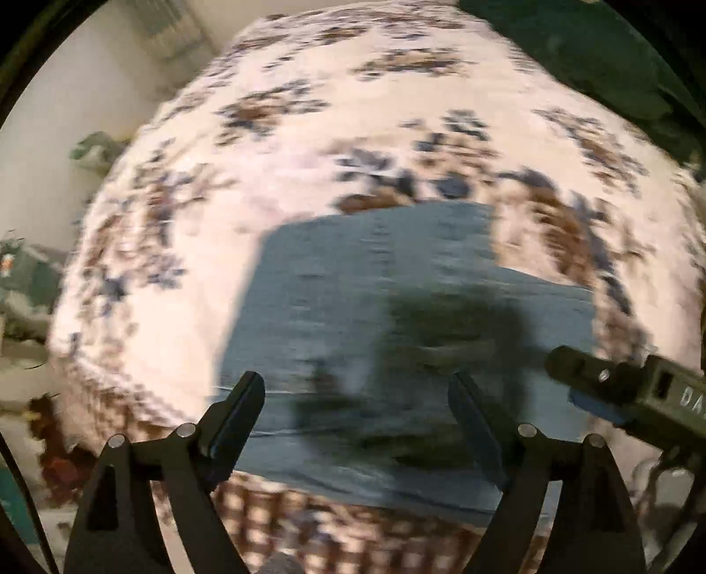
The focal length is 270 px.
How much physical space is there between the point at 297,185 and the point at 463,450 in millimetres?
382

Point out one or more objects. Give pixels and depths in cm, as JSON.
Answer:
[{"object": "bedspread", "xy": [309, 131], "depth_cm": 40.8}, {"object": "pants", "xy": [375, 309], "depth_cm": 27.5}]

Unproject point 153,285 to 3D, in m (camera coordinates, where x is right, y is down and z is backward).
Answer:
(-0.321, -0.006, -0.350)

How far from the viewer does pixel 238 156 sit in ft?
1.38

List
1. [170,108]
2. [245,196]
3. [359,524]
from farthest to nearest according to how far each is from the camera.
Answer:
[170,108] → [245,196] → [359,524]

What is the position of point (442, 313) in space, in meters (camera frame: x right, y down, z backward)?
(0.090, 0.026, -0.261)

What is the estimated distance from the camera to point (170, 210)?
411 millimetres

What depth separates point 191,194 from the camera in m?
0.41

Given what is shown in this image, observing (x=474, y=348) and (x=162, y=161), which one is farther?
(x=162, y=161)

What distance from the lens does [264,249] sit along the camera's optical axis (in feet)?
1.08

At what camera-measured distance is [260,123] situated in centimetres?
45.0

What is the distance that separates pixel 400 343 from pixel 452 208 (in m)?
0.18

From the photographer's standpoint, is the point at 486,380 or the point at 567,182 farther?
the point at 567,182

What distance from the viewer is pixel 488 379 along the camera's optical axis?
0.23 meters

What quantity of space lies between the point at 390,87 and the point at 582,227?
433mm

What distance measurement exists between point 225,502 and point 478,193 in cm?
50.6

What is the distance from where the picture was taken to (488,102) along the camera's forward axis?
15.38 inches

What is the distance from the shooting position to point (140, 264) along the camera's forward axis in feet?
1.24
